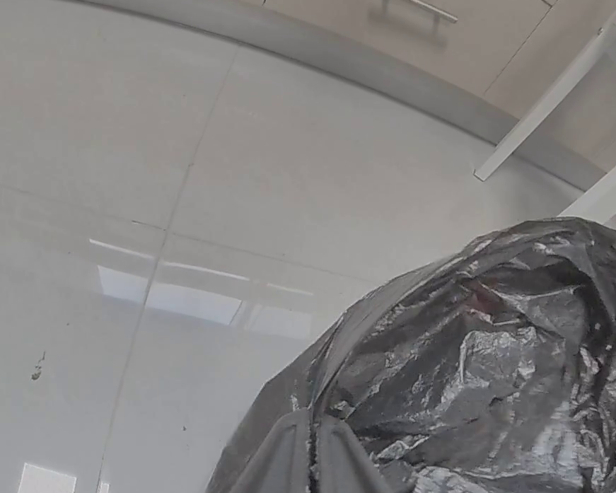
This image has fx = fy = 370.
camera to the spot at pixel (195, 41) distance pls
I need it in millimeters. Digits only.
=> 612
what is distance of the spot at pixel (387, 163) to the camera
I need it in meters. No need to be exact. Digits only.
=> 0.61
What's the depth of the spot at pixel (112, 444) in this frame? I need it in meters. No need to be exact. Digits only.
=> 0.27
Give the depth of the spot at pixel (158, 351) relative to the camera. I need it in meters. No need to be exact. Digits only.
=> 0.33
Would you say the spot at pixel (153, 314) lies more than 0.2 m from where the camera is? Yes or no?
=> Yes
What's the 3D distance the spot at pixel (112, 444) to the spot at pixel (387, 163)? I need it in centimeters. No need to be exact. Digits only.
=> 55
